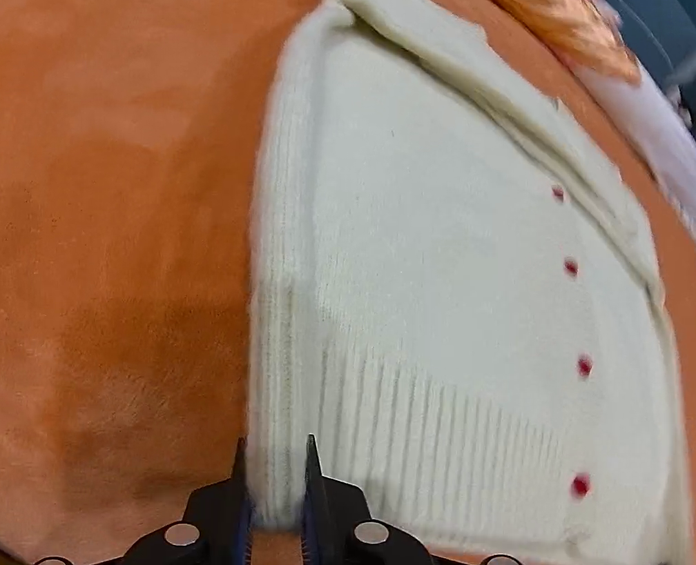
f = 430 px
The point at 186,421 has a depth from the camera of 0.12 m.
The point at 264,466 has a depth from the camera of 0.10 m.
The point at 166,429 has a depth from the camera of 0.12 m.
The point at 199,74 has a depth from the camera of 0.20 m.
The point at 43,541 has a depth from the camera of 0.09 m.
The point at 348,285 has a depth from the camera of 0.17 m.
